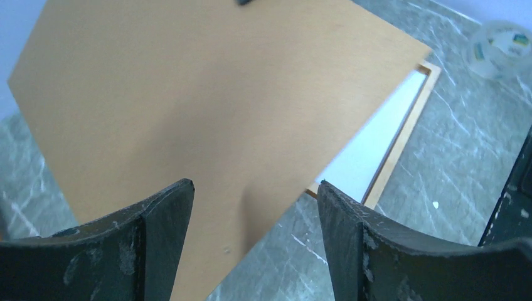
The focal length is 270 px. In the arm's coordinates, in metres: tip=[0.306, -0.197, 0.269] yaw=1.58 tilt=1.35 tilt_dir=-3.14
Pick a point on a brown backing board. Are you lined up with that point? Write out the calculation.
Brown backing board: pixel (170, 90)
Spot straight below the gripper: (254, 201)
Gap right in the picture ≈ -0.072 m
Gap up in the picture ≈ 0.095 m
Picture right, in the arm's axes = (cos(yaw), sin(yaw)) = (cos(1.58), sin(1.58)) = (-0.009, 1.000)
Picture up, in the arm's axes = (-sin(yaw), cos(yaw)) = (-1.000, -0.009)
Move = gap right × picture right + gap up × picture up = -0.072 × (-0.009, 1.000) + 0.095 × (-1.000, -0.009) = (-0.094, -0.073) m
New position = tip + move = (0.306, -0.197) + (-0.094, -0.073) = (0.212, -0.270) m
Distance to move = √((-0.094)² + (-0.073)²) = 0.119 m
Lined up (within 0.02 m)? 0.119 ≥ 0.02, so no
